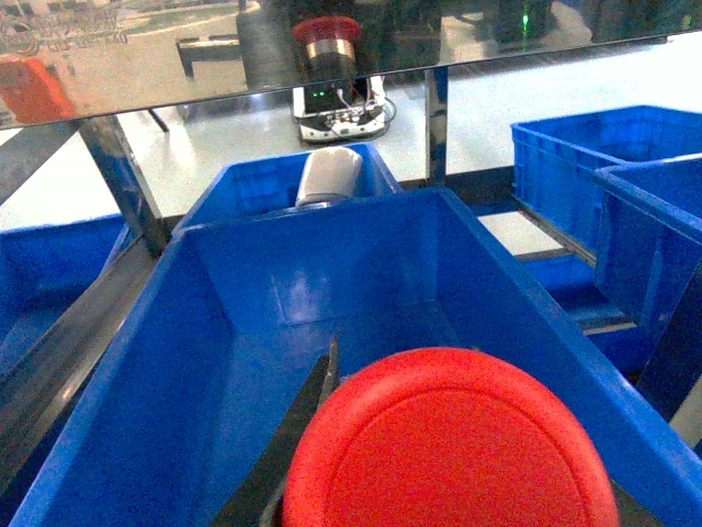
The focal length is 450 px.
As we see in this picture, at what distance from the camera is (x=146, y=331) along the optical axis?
39.9cm

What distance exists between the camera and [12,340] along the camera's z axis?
970 mm

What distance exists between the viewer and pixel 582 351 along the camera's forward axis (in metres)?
0.29

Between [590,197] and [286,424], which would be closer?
[286,424]

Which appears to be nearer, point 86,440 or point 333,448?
point 333,448

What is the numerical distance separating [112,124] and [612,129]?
1.06m

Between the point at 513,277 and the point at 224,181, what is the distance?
26.67 inches

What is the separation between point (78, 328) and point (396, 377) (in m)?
0.77

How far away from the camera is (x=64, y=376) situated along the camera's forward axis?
2.066ft

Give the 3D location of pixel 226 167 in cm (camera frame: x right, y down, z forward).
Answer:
(-28.8, -22.6, 94.9)

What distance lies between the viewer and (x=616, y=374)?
0.27m

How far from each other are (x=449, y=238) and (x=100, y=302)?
605 mm

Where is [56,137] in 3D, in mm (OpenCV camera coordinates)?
(-509, -226, 738)

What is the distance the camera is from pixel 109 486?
297 millimetres

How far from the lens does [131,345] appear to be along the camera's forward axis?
36.8cm

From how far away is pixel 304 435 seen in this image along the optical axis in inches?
2.40

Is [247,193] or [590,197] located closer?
[590,197]

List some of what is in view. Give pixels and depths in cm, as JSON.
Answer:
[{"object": "red cap", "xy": [451, 444], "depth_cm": 6.0}]
